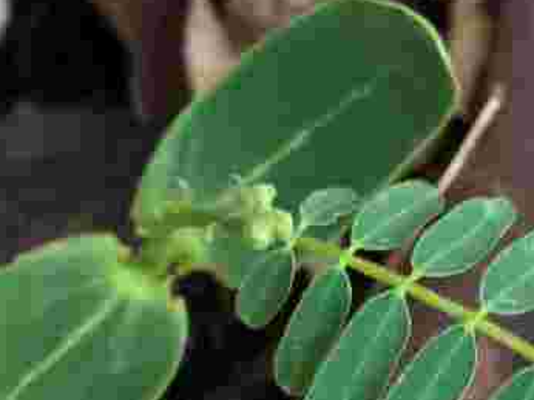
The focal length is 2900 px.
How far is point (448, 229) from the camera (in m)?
0.219
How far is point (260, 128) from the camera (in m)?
0.240
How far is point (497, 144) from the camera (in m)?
0.252
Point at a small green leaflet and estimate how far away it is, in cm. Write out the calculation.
Pixel: (310, 111)
Opposite edges: (138, 189), (443, 50)
Size in the image = √((443 − 138)² + (189 − 50)²) = 335 px
True size ≈ 2.8 cm
Depth = focal length × true size ÷ size in the image = 2900 × 2.8 ÷ 335 = 24.2 cm
